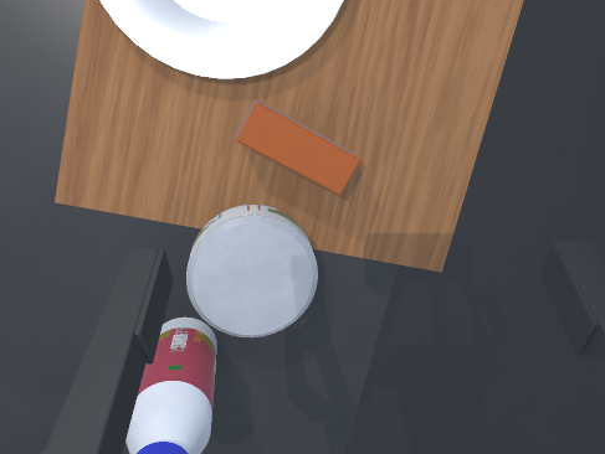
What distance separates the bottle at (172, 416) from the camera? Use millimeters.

283

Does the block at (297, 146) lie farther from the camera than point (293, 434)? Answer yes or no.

No.

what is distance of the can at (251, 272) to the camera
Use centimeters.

33.5

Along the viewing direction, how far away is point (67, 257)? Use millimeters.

353

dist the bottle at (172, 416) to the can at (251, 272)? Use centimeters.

9.4

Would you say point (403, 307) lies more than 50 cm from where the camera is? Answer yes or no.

Yes.

